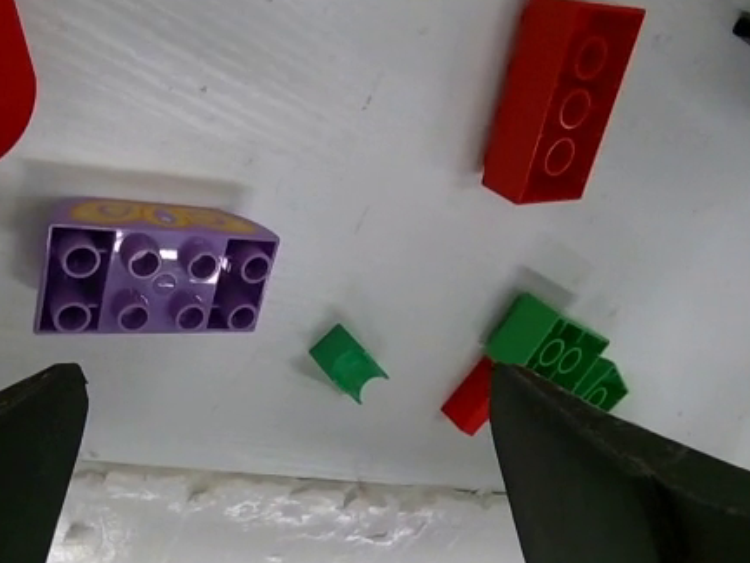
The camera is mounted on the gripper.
Keeping the long red brick located at (561, 98) where it is, which way must the purple brick located at (153, 268) be moved to reach it, right or left?
Options: left | right
right

From the camera's view, compared with the green brick located at (556, 346), is the purple brick located at (153, 268) right or left?
Options: left | right
left

Does the long red brick located at (561, 98) need to move down or up in the image so that it reaches the green brick located at (556, 346)?
Options: down | up
down

